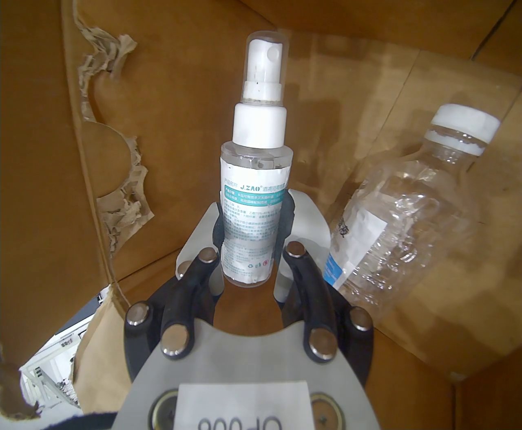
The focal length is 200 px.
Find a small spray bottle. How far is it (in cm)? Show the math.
Location: (256, 161)
Endpoints: (221, 152), (290, 165)
Size in the image = sqrt((290 - 221)^2 + (165 - 152)^2) = 70 px
Actual size ≈ 3.5 cm
Depth = focal length * actual size / size in the image = 200 * 3.5 / 70 = 10.0 cm
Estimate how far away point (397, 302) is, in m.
0.134
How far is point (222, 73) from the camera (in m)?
0.144
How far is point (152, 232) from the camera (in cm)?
17.2
